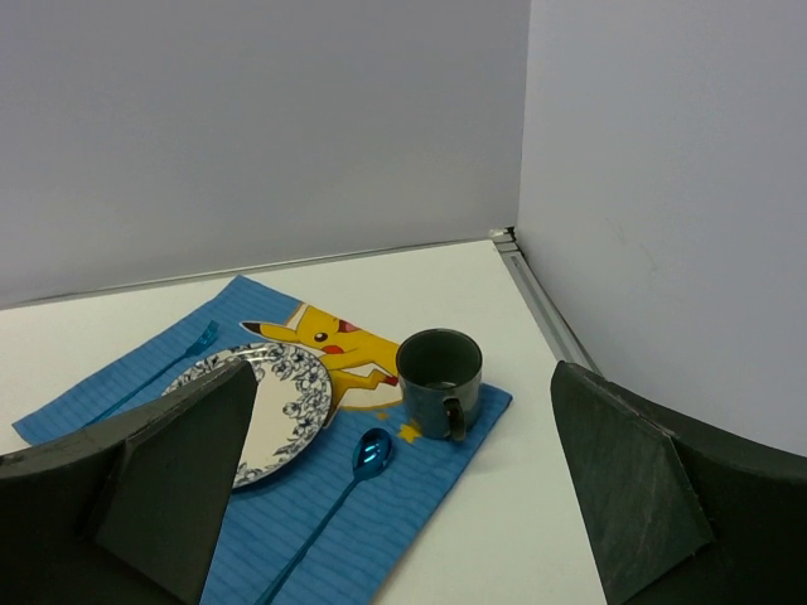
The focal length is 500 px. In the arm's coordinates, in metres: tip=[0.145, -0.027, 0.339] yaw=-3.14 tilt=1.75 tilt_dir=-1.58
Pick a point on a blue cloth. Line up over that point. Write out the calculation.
Blue cloth: pixel (270, 517)
Where the gripper would land: below the image
Gap right in the image ≈ -0.159 m
Gap up in the image ≈ 0.137 m
Image right, in the arm's axes = (cos(yaw), sin(yaw)) = (cos(-3.14), sin(-3.14)) = (-1.000, -0.002)
Image up, in the arm's axes = (-sin(yaw), cos(yaw)) = (0.002, -1.000)
Move = gap right × image right + gap up × image up = -0.159 × (-1.000, -0.002) + 0.137 × (0.002, -1.000) = (0.159, -0.137) m
Target = tip + move = (0.145, -0.027) + (0.159, -0.137) = (0.304, -0.164) m
Distance to move = √(0.159² + (-0.137)²) = 0.210 m
Lined up before the move (within 0.02 m)? 0.210 ≥ 0.02, so no
